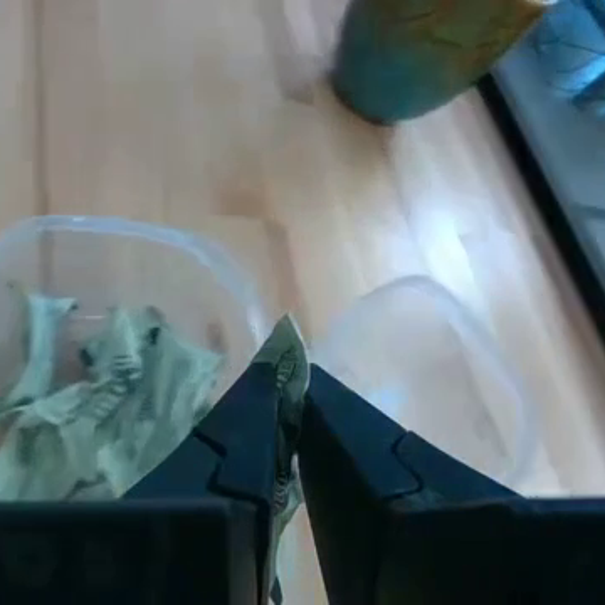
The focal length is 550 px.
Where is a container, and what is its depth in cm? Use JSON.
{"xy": [405, 347], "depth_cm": 28.0}
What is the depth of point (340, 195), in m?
0.315
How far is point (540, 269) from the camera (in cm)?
36.9
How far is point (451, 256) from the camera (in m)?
0.333
